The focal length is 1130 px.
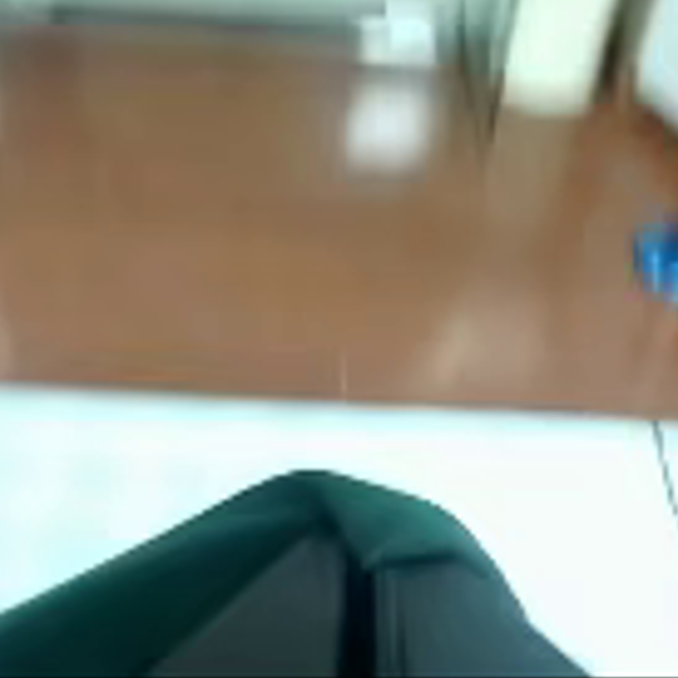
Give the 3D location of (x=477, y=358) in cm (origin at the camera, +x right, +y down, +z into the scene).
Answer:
(13.1, 1.9, 107.2)

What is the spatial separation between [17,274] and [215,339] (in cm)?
21.1

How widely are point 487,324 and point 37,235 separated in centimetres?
46.3

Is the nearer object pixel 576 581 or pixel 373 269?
pixel 576 581

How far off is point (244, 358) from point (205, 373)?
1.61 inches

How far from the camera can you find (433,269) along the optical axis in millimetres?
1171

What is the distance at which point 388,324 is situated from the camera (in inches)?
43.27

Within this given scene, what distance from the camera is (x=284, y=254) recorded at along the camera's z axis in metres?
1.167

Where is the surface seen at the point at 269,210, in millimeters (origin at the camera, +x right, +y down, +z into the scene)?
(-75, -139, 1225)

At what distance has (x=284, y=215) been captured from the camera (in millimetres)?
1221

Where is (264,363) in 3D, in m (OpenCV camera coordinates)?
(-0.068, 0.023, 1.039)

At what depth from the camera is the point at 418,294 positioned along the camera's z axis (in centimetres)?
113.7

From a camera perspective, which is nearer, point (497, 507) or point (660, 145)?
point (497, 507)

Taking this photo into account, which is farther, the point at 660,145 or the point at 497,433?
the point at 660,145

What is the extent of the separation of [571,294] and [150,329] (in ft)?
1.403

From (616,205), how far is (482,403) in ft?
1.275

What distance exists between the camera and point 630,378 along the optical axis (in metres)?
1.073

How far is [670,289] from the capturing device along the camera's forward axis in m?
1.187

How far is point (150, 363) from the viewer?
1.024 m

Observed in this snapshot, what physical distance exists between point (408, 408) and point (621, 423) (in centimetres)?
19.4

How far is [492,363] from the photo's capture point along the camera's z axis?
1.070 metres
